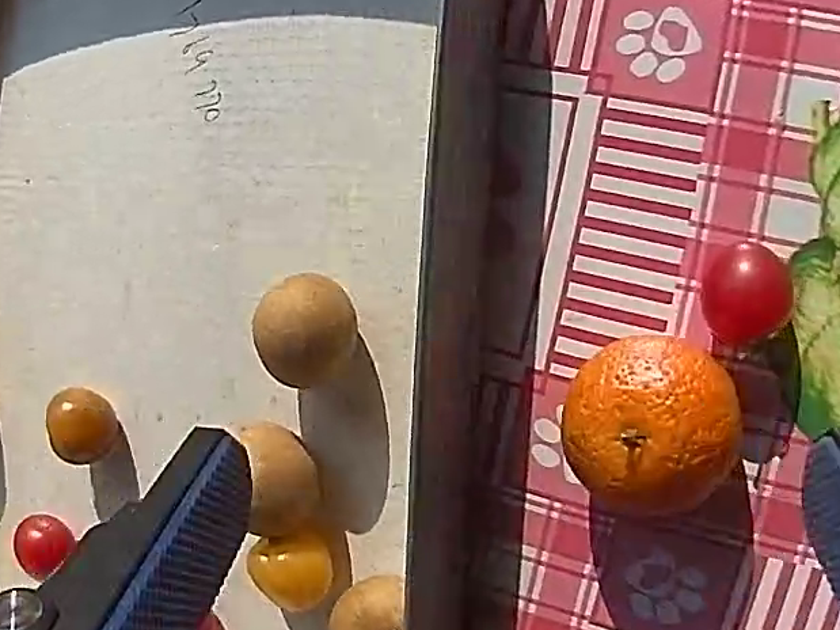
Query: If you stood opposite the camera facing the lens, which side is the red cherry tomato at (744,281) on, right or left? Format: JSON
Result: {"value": "left"}
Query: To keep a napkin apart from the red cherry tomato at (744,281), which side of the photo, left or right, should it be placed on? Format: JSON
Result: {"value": "left"}
